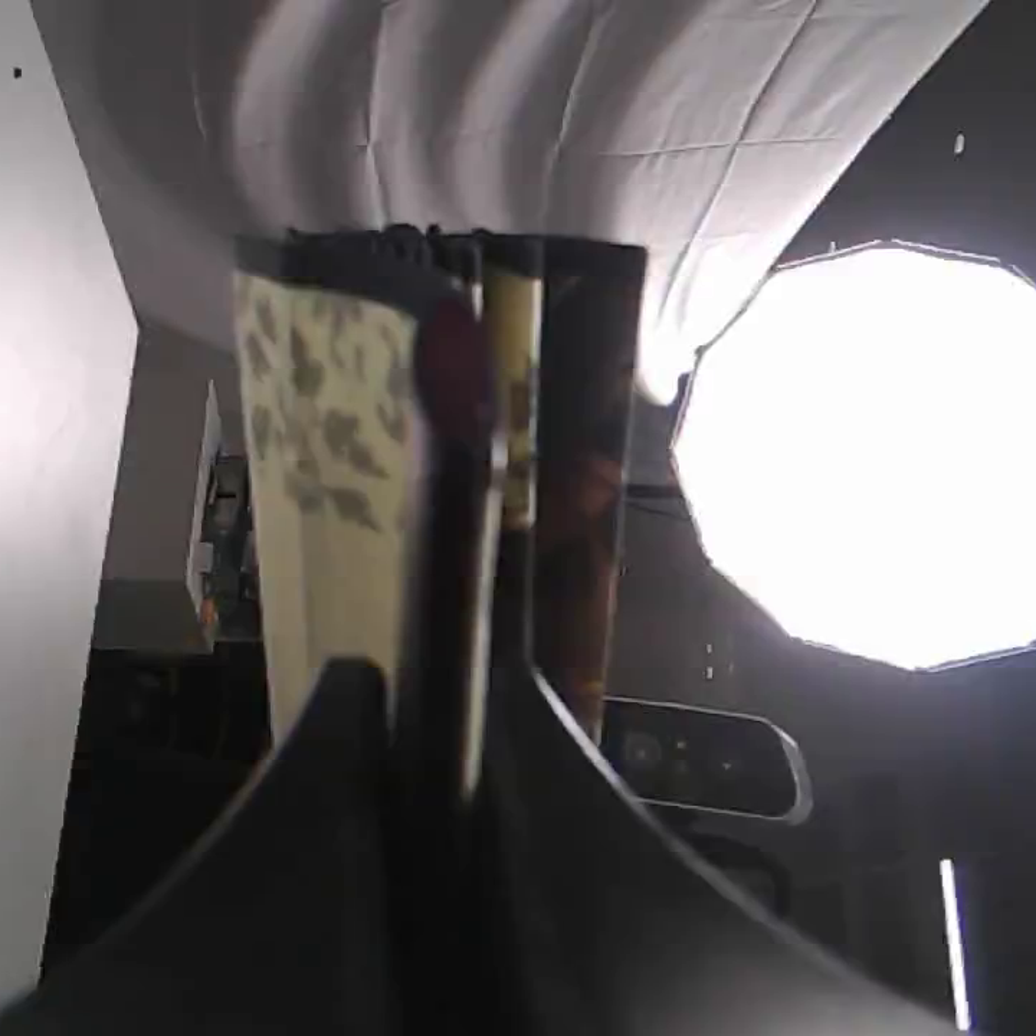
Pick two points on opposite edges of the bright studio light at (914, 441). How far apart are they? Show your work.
Actual span: about 106.4 cm
Opposite edges: (861, 655), (961, 257)
Span in pixels = sqrt((961 - 861)^2 + (655 - 257)^2) = 410 px
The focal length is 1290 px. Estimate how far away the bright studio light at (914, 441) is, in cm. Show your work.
Depth = focal length * actual span / span in pixels = 1290 * 106.4 / 410 = 334.8 cm
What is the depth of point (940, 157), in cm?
437.4
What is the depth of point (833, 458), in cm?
337.4
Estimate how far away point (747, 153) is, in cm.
221.1
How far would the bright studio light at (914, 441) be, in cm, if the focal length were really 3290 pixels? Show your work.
Depth = focal length * actual span / span in pixels = 3290 * 106.4 / 410 = 853.8 cm
